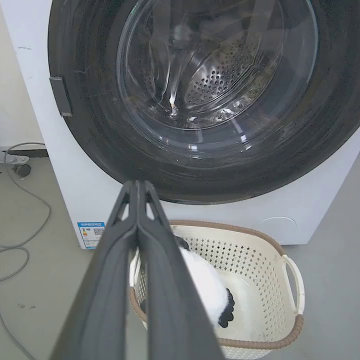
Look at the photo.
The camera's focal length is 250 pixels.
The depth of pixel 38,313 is 546 millimeters.
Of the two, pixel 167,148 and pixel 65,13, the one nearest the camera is pixel 65,13.
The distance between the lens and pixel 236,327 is 549 millimeters.
